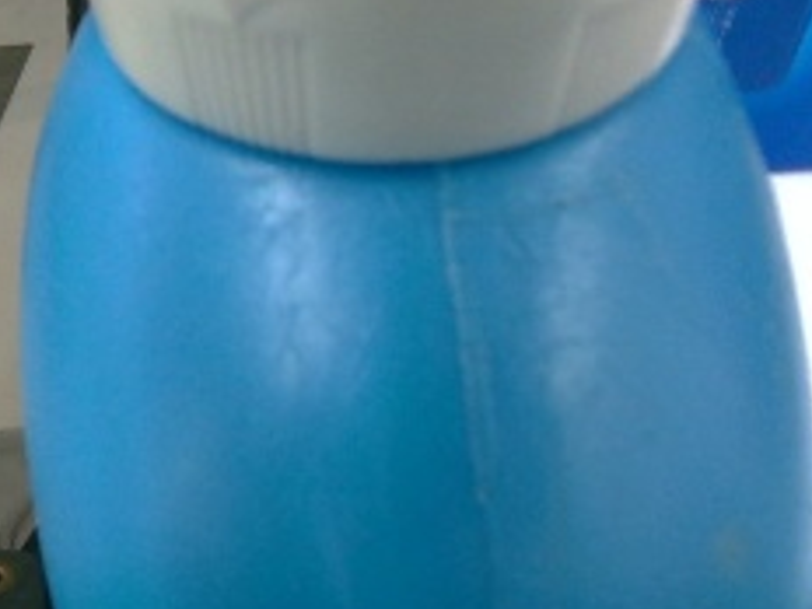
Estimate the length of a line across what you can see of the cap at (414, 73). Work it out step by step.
True size ~ 3.7 cm
Endpoints: (127, 73), (652, 73)
Size in the image = 652 - 127 = 525 px
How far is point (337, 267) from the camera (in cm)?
5.2
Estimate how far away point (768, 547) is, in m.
0.06
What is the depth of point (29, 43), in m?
1.67
